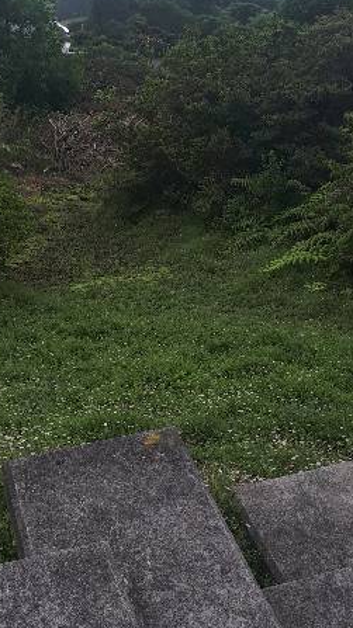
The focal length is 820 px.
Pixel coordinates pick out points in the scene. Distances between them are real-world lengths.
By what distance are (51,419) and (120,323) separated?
12.3 feet

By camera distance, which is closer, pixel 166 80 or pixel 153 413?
pixel 153 413

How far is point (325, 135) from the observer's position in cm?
1822

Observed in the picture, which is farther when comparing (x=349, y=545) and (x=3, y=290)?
(x=3, y=290)

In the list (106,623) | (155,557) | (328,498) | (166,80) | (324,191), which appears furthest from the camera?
(166,80)

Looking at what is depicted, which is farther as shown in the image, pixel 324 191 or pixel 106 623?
pixel 324 191

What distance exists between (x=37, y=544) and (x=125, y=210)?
1438 centimetres

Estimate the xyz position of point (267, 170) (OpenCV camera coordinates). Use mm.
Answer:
(2014, -3154, 17800)

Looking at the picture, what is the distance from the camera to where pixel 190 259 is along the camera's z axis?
51.7ft

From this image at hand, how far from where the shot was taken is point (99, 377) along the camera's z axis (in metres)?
9.79

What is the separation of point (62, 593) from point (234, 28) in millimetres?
22988

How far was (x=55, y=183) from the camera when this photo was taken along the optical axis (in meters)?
22.5

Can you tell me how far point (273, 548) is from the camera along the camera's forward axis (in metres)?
5.96

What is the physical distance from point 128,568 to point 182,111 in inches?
617

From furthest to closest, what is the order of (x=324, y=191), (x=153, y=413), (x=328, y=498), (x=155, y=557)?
1. (x=324, y=191)
2. (x=153, y=413)
3. (x=328, y=498)
4. (x=155, y=557)

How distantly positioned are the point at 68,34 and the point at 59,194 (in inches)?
1106

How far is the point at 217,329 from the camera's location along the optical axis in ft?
37.6

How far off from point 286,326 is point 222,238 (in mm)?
5556

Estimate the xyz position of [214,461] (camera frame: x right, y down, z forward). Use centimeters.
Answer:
(34, 130, 762)

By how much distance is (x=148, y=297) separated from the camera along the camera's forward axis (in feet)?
44.5

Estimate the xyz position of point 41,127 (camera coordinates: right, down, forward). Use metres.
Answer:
(-4.38, -6.04, 26.06)

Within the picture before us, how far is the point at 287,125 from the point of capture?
60.1 feet

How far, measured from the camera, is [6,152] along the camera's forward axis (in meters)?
23.1
